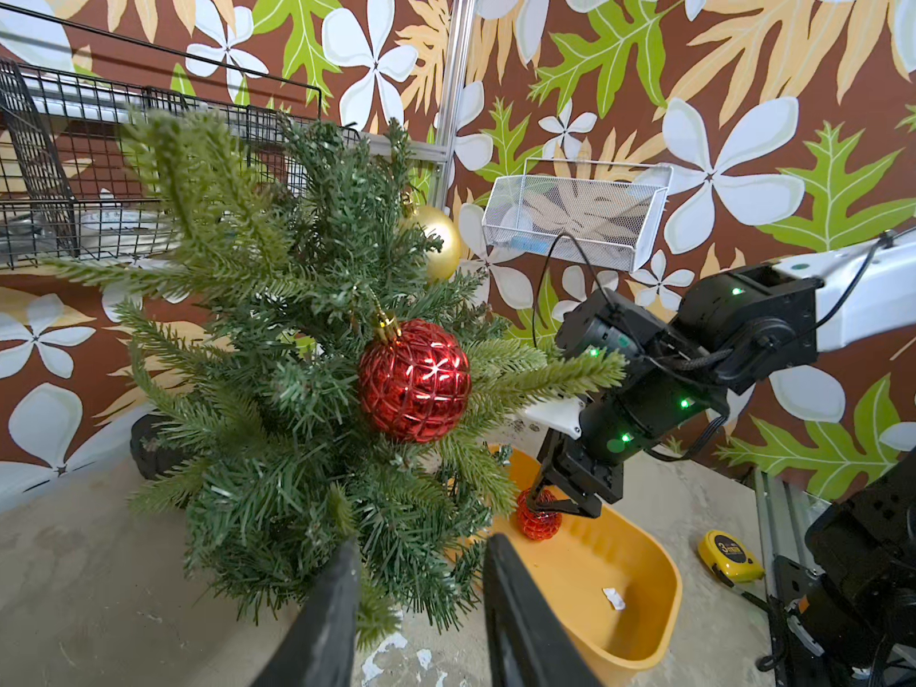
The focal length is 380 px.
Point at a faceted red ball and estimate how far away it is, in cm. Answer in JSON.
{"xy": [415, 382], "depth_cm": 16.2}
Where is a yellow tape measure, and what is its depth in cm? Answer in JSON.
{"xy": [730, 556], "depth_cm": 46.9}
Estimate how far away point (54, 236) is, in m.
0.285
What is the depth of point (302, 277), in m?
0.197
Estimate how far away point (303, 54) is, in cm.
54.1
